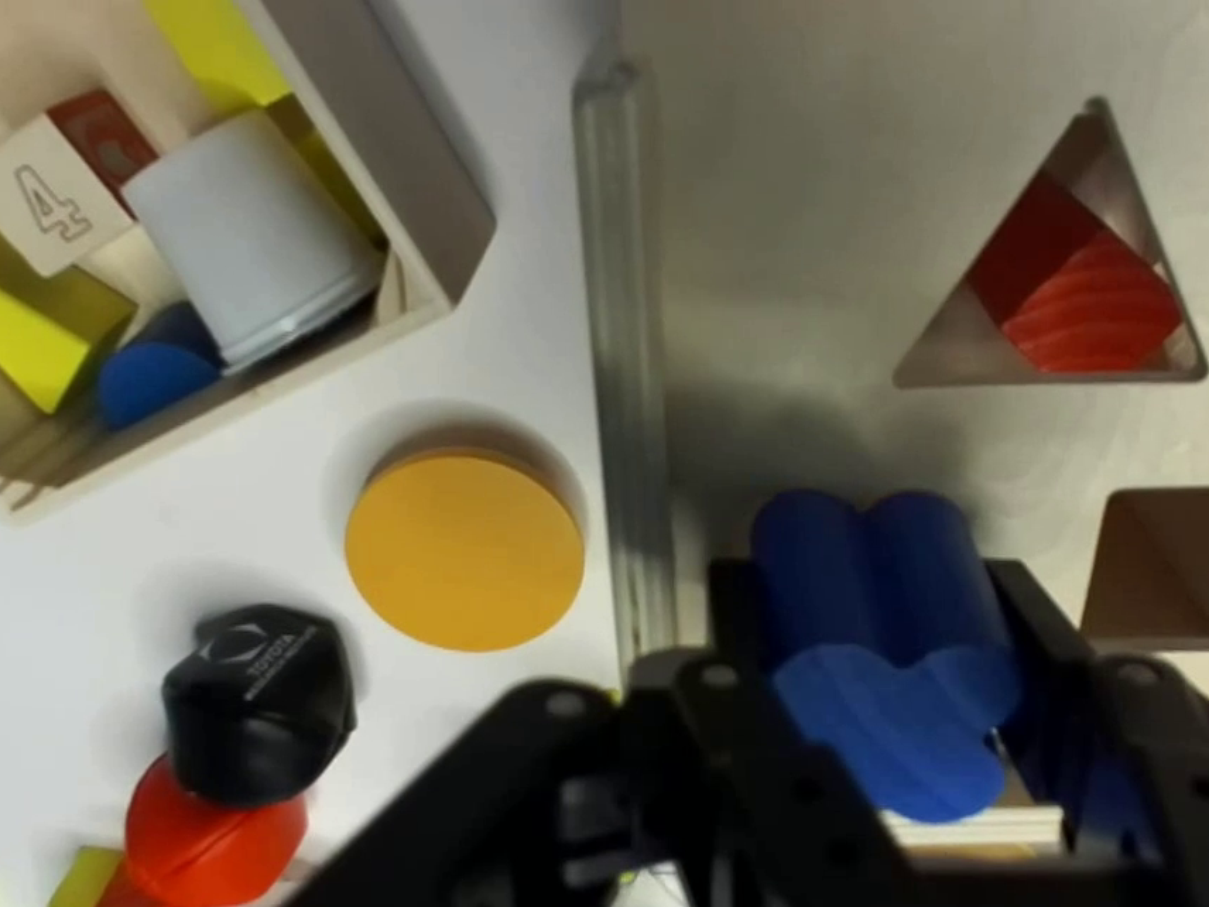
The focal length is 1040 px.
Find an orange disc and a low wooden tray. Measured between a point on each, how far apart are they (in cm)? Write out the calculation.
Orange disc: at (465, 550), depth ≈ 30.8 cm
Low wooden tray: at (397, 171), depth ≈ 22.3 cm
Offset in the image plane ≈ 8.5 cm
Depth offset = 30.8 - 22.3 = 8.5 cm
Total distance = sqrt(offset in the image plane^2 + depth offset^2) = sqrt(8.5^2 + 8.5^2) = 12.0 cm
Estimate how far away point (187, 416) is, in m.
0.246
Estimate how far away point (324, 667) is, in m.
0.331
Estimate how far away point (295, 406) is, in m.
0.302
